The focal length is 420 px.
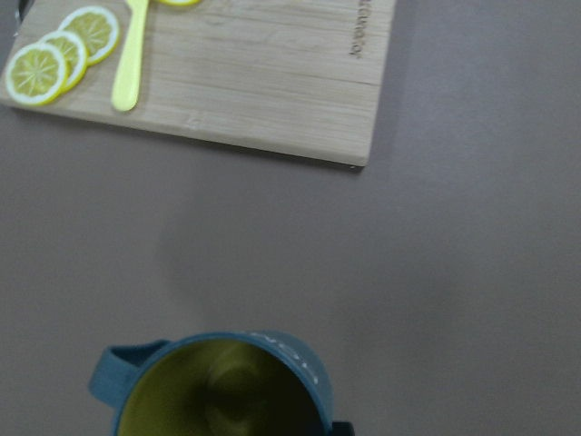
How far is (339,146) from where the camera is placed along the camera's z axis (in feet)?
1.069

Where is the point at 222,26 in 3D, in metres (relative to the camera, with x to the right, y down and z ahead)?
(-0.059, -0.163, 0.359)

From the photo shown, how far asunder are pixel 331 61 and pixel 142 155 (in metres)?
0.177

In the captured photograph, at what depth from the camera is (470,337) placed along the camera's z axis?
0.303 metres

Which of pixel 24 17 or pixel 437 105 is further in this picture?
pixel 24 17

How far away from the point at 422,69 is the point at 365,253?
162mm

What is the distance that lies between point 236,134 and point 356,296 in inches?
6.22

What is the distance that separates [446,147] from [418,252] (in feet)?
0.286

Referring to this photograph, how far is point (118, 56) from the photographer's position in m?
0.362

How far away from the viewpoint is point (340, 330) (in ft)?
1.025

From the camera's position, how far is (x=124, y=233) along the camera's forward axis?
346 mm

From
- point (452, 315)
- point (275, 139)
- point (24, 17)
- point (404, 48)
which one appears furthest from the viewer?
point (24, 17)

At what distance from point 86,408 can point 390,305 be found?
24.3cm

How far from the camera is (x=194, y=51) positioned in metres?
0.357

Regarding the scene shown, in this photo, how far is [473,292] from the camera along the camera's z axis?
309mm

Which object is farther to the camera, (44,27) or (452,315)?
(44,27)

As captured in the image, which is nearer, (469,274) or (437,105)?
(469,274)

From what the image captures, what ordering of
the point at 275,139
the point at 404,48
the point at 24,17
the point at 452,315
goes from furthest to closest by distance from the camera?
the point at 24,17, the point at 404,48, the point at 275,139, the point at 452,315

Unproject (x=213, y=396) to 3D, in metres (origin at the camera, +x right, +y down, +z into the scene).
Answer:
(-0.044, 0.101, 0.235)

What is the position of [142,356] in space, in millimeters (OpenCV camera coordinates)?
(-69, 64, 192)

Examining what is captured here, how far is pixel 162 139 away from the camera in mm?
361

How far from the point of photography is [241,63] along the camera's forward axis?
1.149 ft

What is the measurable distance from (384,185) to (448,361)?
13.8 centimetres
